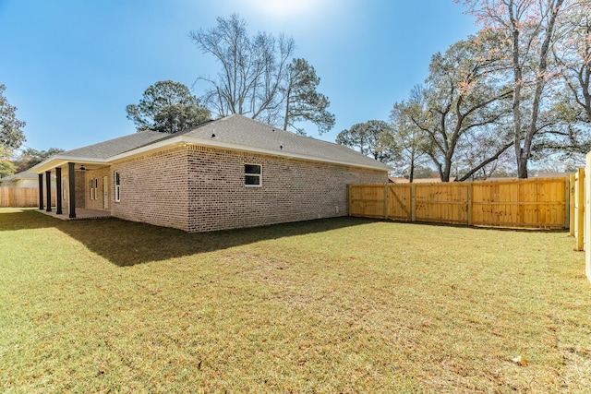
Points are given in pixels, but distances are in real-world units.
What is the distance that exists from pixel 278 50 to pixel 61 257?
25.4m

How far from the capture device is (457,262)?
5.05 m

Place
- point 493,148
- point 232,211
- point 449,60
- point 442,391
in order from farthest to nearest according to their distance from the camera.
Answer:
point 493,148, point 449,60, point 232,211, point 442,391

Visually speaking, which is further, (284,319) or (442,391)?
(284,319)

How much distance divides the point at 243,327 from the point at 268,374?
2.50ft

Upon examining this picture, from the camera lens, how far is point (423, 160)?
31609 mm

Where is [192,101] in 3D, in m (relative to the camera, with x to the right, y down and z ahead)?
(-11.71, -10.92, 30.27)

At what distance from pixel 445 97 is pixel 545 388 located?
23.8m

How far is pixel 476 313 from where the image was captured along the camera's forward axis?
296 cm

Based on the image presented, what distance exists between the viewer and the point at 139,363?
2.16 meters

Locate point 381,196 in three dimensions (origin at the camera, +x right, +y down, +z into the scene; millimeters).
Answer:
(4280, -46, 13195)

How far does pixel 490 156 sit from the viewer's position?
24531 mm

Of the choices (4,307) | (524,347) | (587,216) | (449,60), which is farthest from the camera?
(449,60)

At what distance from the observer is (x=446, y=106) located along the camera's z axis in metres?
21.3

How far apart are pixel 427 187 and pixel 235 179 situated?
8317 mm

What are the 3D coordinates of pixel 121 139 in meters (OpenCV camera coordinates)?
(-9.95, -3.27, 15.22)

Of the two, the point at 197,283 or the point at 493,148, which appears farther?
the point at 493,148

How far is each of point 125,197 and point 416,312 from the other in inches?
502

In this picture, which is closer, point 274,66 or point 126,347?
point 126,347

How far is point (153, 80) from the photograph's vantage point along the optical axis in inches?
1085

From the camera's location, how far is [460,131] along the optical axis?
22.4 meters

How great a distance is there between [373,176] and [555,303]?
14.2m

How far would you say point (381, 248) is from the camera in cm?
622
